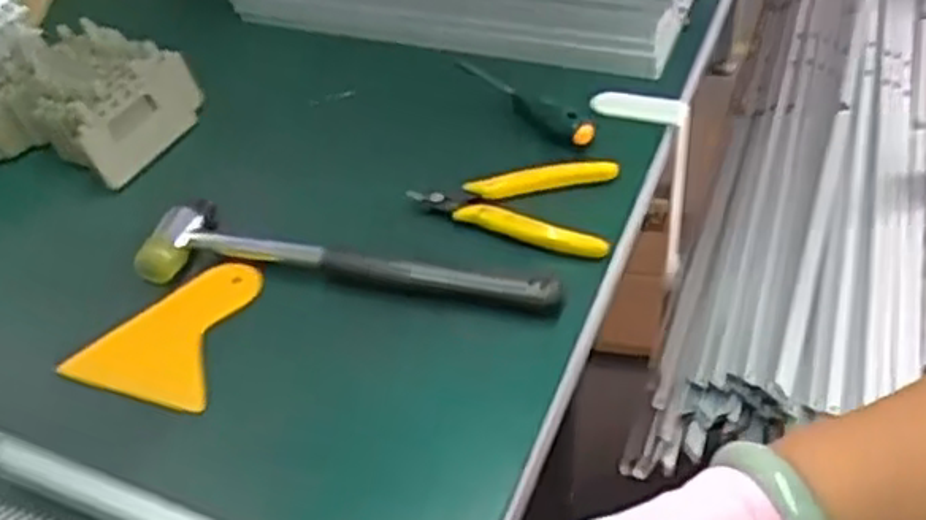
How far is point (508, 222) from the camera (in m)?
0.571
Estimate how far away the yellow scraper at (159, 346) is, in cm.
52.6
